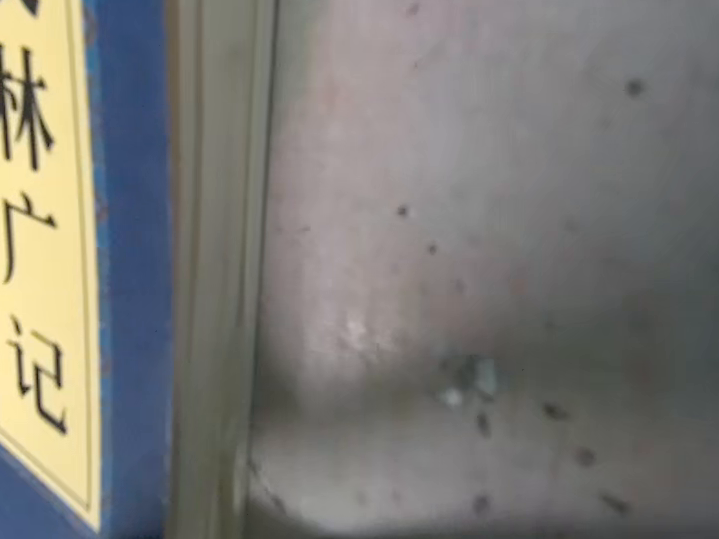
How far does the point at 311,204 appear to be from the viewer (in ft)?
0.266

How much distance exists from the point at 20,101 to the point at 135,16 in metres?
0.026

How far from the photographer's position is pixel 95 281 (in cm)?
9.1

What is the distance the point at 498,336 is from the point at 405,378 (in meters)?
0.012

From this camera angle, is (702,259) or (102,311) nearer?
(702,259)

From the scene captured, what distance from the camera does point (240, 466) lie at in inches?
3.75

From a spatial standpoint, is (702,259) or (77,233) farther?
(77,233)

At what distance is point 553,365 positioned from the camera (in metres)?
0.075

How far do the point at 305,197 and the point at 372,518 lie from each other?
0.039 metres

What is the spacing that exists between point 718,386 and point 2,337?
0.323ft

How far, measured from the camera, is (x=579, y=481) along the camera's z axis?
0.255 feet

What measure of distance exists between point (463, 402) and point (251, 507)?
3.8 cm

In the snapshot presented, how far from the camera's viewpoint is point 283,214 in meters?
0.083

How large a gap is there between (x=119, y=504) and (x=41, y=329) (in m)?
0.028

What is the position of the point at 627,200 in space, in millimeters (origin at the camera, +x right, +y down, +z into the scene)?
(22, -6, 68)

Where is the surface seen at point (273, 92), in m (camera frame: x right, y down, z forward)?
(-0.010, -0.019, 0.078)

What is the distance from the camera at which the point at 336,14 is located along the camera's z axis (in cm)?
7.3

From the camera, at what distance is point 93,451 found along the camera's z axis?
0.103m

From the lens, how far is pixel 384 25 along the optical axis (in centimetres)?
7.2

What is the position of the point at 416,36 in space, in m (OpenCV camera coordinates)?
(0.005, -0.022, 0.071)
